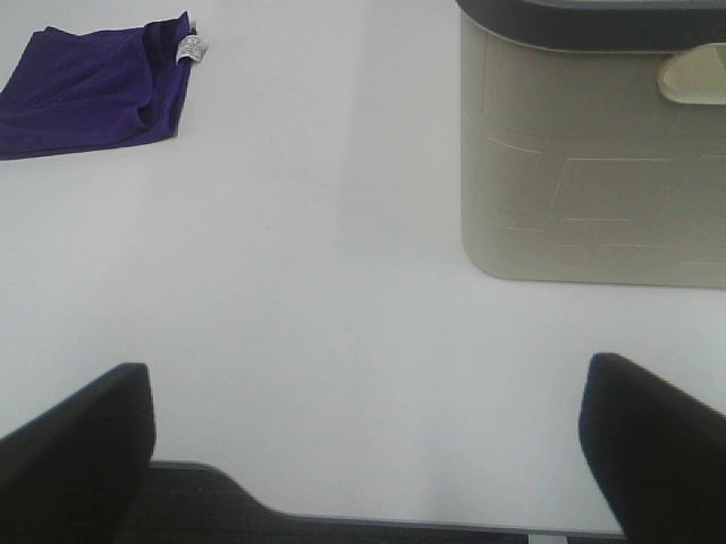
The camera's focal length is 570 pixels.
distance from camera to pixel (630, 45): 207 mm.
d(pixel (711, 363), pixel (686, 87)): 202 mm.
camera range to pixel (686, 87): 223 mm.
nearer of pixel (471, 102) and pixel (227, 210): Pixel (471, 102).
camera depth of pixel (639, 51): 208 mm.
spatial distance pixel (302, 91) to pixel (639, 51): 343 mm.
